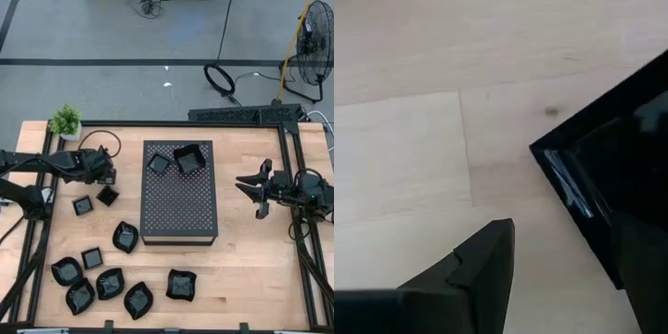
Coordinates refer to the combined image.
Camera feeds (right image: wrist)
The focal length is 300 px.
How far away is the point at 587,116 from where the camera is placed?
11.6 cm

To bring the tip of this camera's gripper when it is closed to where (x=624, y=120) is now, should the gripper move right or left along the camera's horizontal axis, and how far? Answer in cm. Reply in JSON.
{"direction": "right", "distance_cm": 2.7}

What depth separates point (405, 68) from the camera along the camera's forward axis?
0.409 feet

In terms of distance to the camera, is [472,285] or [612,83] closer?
[472,285]

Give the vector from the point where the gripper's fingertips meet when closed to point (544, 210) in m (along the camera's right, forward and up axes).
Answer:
(-0.004, 0.010, 0.003)

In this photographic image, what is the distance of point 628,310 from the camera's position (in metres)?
0.11

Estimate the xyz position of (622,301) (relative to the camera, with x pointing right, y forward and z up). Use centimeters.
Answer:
(4.8, 11.3, -5.3)

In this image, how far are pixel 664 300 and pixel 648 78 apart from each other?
0.08m

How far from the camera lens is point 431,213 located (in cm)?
12.2

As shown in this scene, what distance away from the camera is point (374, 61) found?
126 millimetres

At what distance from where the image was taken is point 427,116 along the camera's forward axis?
123mm

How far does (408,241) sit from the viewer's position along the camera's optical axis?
0.12 meters

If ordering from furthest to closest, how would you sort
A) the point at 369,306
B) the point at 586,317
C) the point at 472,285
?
1. the point at 586,317
2. the point at 472,285
3. the point at 369,306

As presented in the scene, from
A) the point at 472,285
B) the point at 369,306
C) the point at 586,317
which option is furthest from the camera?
the point at 586,317

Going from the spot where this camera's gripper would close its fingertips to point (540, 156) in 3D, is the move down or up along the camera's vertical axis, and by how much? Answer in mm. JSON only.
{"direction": "up", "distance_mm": 24}

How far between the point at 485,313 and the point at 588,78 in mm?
92

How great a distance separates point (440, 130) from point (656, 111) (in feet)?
0.28

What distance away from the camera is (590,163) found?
11.6 centimetres

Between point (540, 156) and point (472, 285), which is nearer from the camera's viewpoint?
point (472, 285)

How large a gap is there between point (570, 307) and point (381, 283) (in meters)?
0.07

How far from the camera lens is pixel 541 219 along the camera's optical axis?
0.386ft

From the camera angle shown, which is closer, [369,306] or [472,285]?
[369,306]

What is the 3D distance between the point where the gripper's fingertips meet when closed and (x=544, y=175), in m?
0.02

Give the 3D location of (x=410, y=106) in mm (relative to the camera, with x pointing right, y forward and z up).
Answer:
(-36, 124, 24)

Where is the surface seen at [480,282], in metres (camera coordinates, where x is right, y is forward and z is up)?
(-0.004, 0.065, -0.025)

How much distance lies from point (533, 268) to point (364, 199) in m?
0.07

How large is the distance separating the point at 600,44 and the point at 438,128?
73mm
